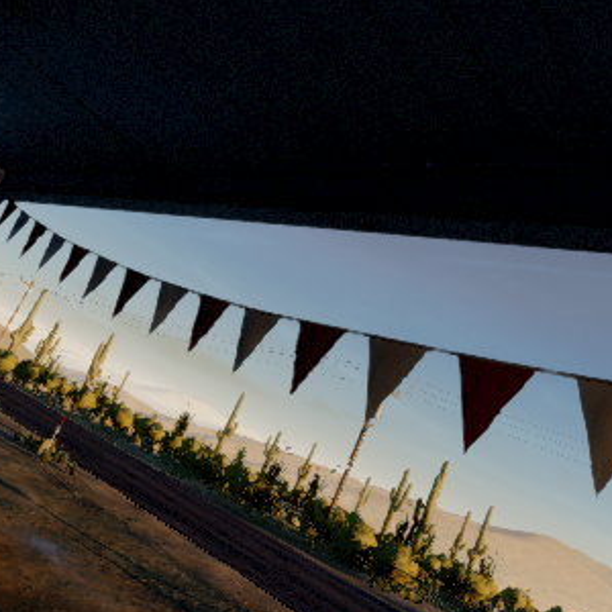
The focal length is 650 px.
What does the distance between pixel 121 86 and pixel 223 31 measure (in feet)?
4.45

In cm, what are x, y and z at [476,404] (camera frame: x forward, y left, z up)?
(278, -69, -40)

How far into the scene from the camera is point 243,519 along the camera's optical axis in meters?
26.3

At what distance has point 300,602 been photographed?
13.4 meters

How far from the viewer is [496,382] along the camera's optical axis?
277 cm

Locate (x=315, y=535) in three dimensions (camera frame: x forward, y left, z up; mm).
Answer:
(28139, -246, -9610)

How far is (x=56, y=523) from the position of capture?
1082 cm

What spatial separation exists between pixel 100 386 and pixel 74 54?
198 ft

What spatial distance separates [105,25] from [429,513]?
2138 inches

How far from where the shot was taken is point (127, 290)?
4.90 meters

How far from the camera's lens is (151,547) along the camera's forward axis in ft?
39.9

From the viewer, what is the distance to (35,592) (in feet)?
24.2

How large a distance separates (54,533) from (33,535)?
26.0 inches

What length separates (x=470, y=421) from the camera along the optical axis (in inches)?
109

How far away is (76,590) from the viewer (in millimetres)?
7989

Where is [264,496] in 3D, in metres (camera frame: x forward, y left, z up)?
(30.81, 2.10, -8.81)
